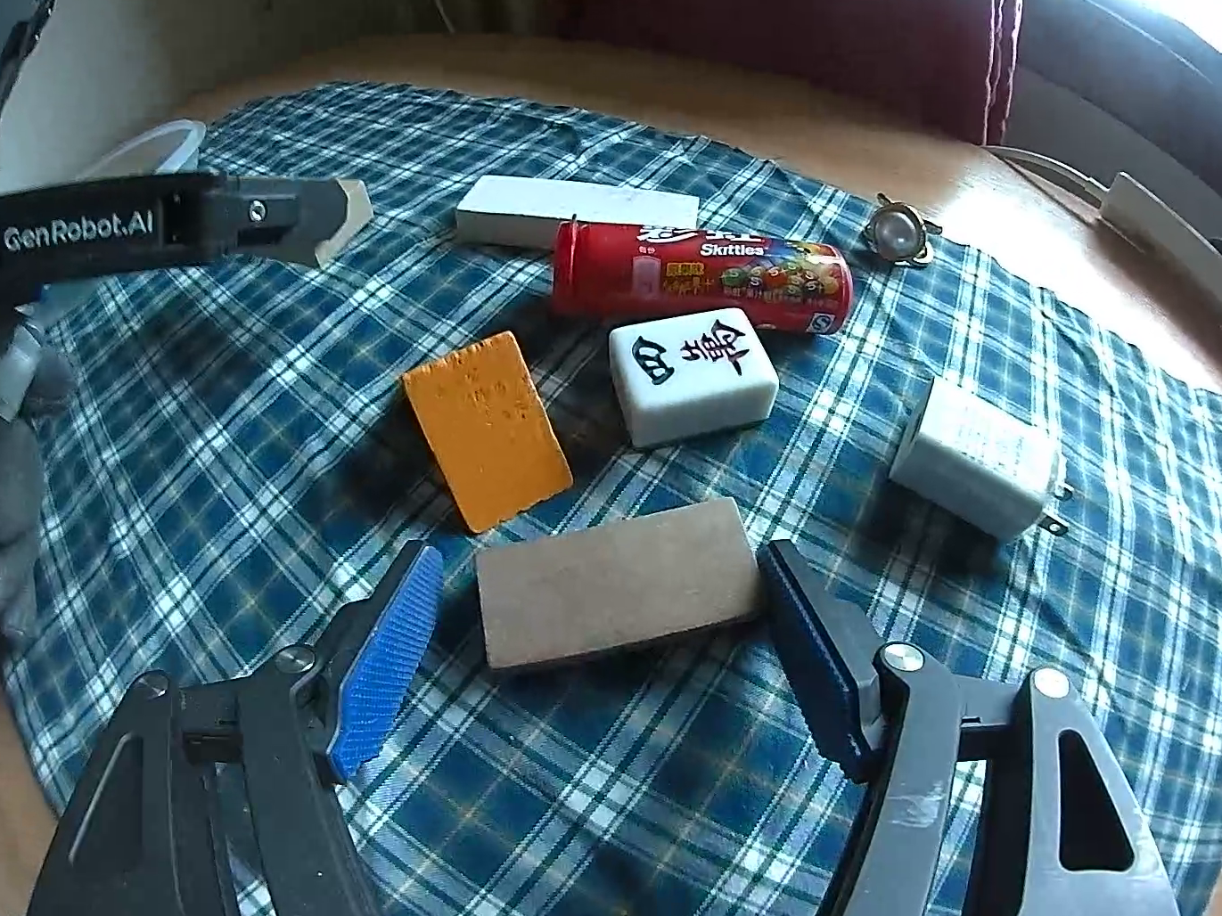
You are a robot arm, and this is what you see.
**From end to end, how long is the orange block near (483, 417)? Give it in cm. Leave out the unit.**
4.2

**How wide does the orange block near (483, 417) measure? Give it in cm. Leave out the unit.**
2.9

**i wonder if the white block near (701, 373) is wider than 6.6 centimeters
Return a boolean.**
False

**Find the distance between the orange block near (483, 417) and the white charger near (993, 470). Give it in cm. Leave out the unit.**
12.9

**What's the z-distance of the white block near (701, 373) from the camera? Give it in cm. Leave out the unit.**
13.6

